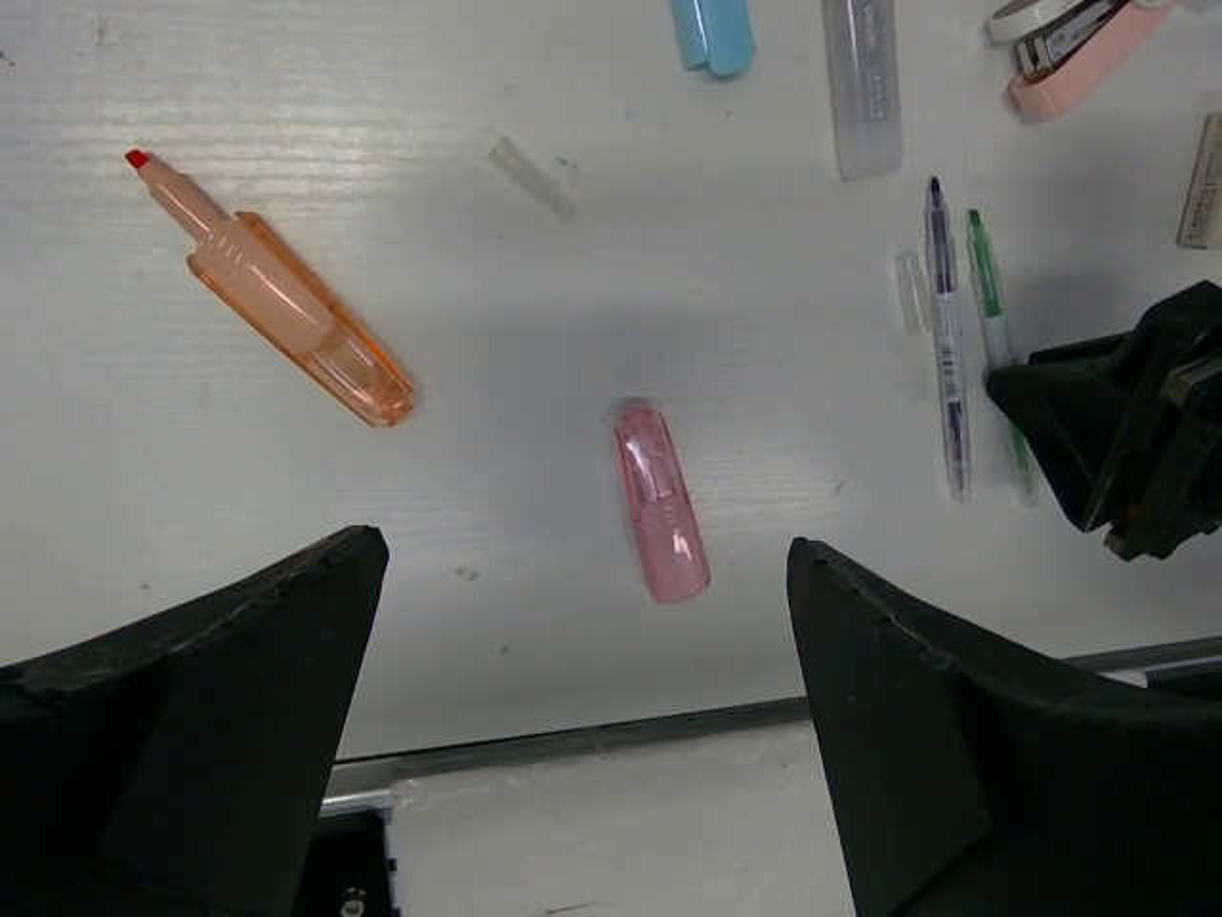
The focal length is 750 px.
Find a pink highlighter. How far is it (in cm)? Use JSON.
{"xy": [659, 501], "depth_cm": 30.1}
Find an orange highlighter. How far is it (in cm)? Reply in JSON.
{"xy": [287, 318], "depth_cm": 24.5}
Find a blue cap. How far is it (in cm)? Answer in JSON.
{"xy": [711, 31], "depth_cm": 24.5}
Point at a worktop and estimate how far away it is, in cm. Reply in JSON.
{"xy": [575, 285], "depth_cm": 27.6}
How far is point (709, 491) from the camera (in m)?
0.317
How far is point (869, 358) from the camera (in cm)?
31.4
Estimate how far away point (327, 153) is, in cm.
24.3
